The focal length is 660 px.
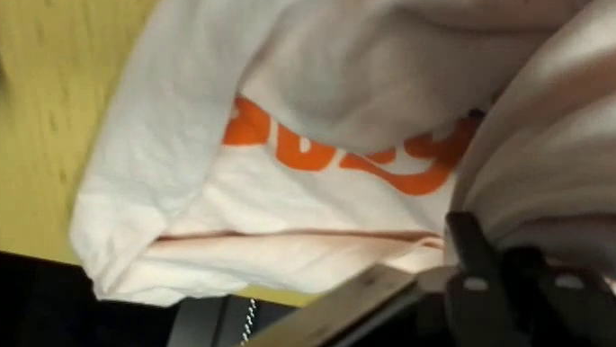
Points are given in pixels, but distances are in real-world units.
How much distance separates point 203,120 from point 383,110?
0.080 meters

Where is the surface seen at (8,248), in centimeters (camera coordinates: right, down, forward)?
(-18.3, 4.7, 42.8)

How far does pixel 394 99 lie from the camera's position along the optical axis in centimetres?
24.5

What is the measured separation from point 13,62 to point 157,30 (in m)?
0.081

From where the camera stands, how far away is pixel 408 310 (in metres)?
0.118

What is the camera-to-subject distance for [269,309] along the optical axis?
0.451m

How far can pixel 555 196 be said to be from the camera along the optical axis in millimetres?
148

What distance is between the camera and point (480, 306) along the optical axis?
111 mm

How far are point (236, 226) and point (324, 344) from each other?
0.773ft

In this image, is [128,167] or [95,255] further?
[95,255]

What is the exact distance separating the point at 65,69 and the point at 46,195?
10.4 centimetres

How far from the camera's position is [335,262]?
33.4cm

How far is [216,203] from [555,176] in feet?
0.688

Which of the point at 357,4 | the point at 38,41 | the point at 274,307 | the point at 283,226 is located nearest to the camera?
the point at 357,4

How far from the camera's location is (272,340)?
0.360 feet

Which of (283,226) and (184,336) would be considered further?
(184,336)

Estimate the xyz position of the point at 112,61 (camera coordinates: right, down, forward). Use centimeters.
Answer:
(-8.2, -4.7, 29.0)

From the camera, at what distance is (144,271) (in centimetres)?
36.2

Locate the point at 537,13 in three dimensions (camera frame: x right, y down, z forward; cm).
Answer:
(7.4, -5.2, 20.7)

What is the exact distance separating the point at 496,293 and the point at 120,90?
0.214 meters

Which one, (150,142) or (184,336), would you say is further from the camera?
(184,336)

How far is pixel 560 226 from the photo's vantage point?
5.84 inches

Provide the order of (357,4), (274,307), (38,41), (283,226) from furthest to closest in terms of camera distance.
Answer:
(274,307)
(283,226)
(38,41)
(357,4)
